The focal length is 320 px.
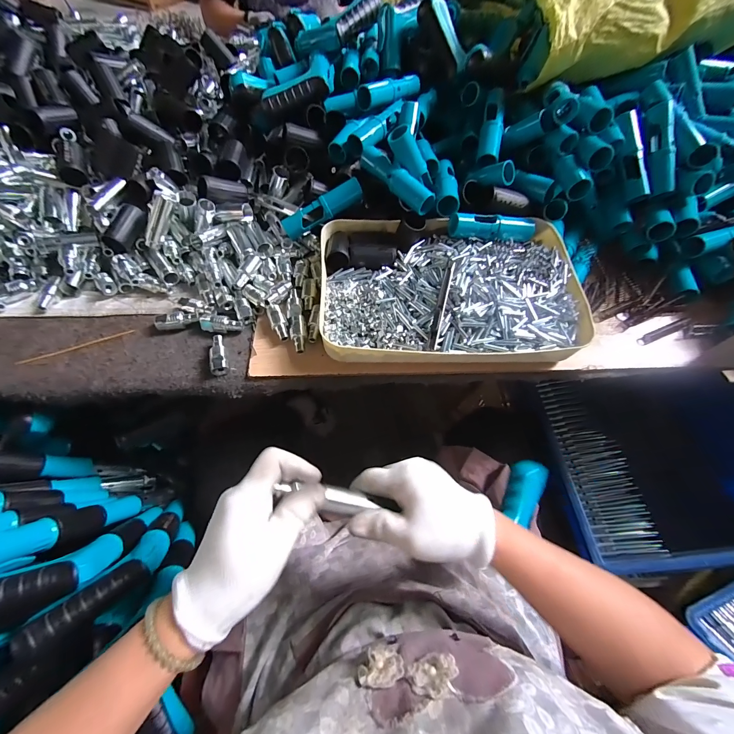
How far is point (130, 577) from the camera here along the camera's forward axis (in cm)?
33.6

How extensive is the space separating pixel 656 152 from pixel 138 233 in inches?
29.11

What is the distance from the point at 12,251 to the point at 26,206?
0.245 feet

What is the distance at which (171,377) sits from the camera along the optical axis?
1.284 ft

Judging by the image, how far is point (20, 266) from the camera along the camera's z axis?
1.466ft

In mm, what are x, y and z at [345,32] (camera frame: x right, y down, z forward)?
(-33, -512, 495)

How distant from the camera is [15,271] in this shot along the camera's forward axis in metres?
0.44

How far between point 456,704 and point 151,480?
0.56 m

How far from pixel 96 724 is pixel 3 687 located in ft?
0.76

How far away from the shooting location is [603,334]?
0.45m

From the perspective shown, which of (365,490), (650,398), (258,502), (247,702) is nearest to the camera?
(258,502)

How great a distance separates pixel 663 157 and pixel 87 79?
0.91 m

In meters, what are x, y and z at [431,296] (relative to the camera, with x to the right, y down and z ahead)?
(0.079, -0.088, 0.399)

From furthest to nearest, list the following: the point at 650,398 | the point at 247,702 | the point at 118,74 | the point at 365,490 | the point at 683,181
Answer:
1. the point at 650,398
2. the point at 118,74
3. the point at 683,181
4. the point at 247,702
5. the point at 365,490

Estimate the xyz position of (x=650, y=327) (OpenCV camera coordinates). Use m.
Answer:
(0.385, -0.054, 0.439)

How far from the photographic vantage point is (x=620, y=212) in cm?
46.9

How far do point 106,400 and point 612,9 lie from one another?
80.3 cm

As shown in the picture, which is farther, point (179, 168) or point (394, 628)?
point (179, 168)

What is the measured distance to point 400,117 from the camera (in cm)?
47.1

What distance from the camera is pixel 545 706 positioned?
0.19 meters

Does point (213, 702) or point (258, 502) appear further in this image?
point (213, 702)

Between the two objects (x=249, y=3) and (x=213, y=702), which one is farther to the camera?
(x=249, y=3)

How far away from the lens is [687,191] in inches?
17.30
